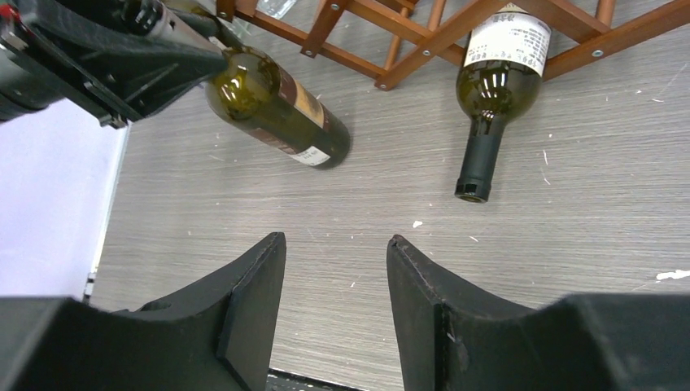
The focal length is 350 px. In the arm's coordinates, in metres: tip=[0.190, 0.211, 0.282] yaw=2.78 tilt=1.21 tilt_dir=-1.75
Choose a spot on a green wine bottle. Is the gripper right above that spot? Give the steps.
Green wine bottle: pixel (259, 99)
Going straight down, the gripper lands at: (447, 280)
Offset right in the picture: about -0.122 m
Offset up in the picture: about 0.155 m
Picture right, in the arm's axes = (cos(yaw), sin(yaw)) = (cos(2.78), sin(2.78)) = (-0.935, 0.354)
Picture up, in the arm's axes = (-sin(yaw), cos(yaw)) = (-0.354, -0.935)
Move = offset right * picture right + offset up * picture up = -0.122 * (-0.935, 0.354) + 0.155 * (-0.354, -0.935) = (0.059, -0.188) m
Target = tip + move = (0.190, 0.211) + (0.059, -0.188) = (0.249, 0.023) m
Length of the move = sqrt(0.059^2 + (-0.188)^2) = 0.197 m
Lined up (within 0.02 m)? 0.197 >= 0.02, so no
